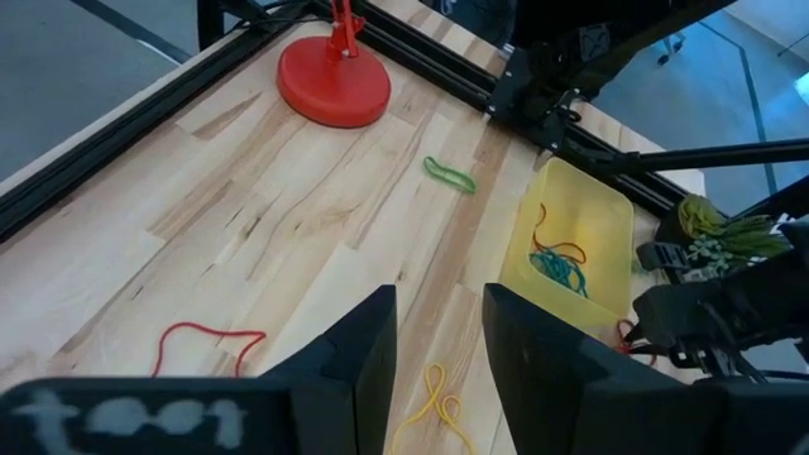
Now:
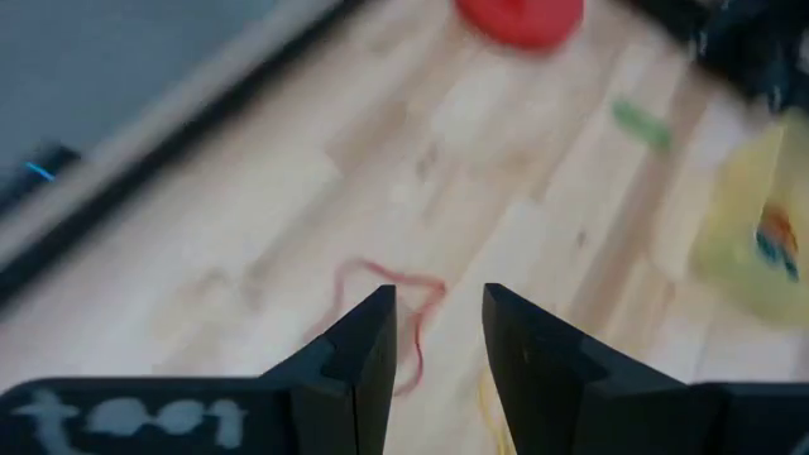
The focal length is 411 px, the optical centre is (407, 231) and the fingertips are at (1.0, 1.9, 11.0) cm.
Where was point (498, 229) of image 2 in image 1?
[321, 277]
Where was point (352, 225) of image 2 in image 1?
[175, 291]
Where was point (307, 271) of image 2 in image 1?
[127, 340]
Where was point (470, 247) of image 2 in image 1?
[294, 297]
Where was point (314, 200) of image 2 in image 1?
[137, 272]
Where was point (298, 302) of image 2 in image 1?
[117, 370]
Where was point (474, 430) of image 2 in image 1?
out of view
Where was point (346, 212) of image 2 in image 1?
[171, 280]
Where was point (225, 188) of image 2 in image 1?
[41, 270]
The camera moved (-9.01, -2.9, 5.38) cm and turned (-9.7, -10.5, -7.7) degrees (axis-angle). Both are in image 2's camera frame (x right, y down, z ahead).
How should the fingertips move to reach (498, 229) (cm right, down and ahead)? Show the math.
In image 1: (321, 277)
Lens distortion: small
Without the rotation = (321, 277) rotated by (9.7, 10.5, 7.7) degrees = (397, 200)
Disparity in x = 397 - 498 = -101 px
Pixels from centre = 397 - 407 = -10 px
Depth = (focal length × move right - pixels from centre × move ahead) / disparity = (411 × (-9.01) - (-10) × 5.38) / (-101) = (-3703.11 - (-53.8)) / (-101) = -3649.31 / (-101) = 36.1 cm
Right of the camera = (x - centre x) × depth / focal length = (498 - 407) × 36.1 / 411 = 8.0 cm
Down from the camera = (y - centre y) × depth / focal length = (229 - 231) × 36.1 / 411 = -0.2 cm
From the fingertips = (right, down, depth) - fingertips = (8.0, -0.2, 36.1) - (1.0, 1.9, 11.0) = (7.0, -2.1, 25.1) cm
Is that point where the fingertips would close? no
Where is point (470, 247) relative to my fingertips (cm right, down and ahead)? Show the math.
In image 1: (294, 297)
Lens distortion: small
Without the rotation = (294, 297) rotated by (9.7, 10.5, 7.7) degrees = (370, 216)
Disparity in x = 370 - 470 = -100 px
Pixels from centre = 370 - 407 = -37 px
Depth = (focal length × move right - pixels from centre × move ahead) / disparity = (411 × (-9.01) - (-37) × 5.38) / (-100) = (-3703.11 - (-199.06)) / (-100) = -3504.05 / (-100) = 35.0 cm
Right of the camera = (x - centre x) × depth / focal length = (470 - 407) × 35.0 / 411 = 5.4 cm
Down from the camera = (y - centre y) × depth / focal length = (247 - 231) × 35.0 / 411 = 1.4 cm
From the fingertips = (right, down, depth) - fingertips = (5.4, 1.4, 35.0) - (1.0, 1.9, 11.0) = (4.4, -0.5, 24.0) cm
Is that point where the fingertips would close? no
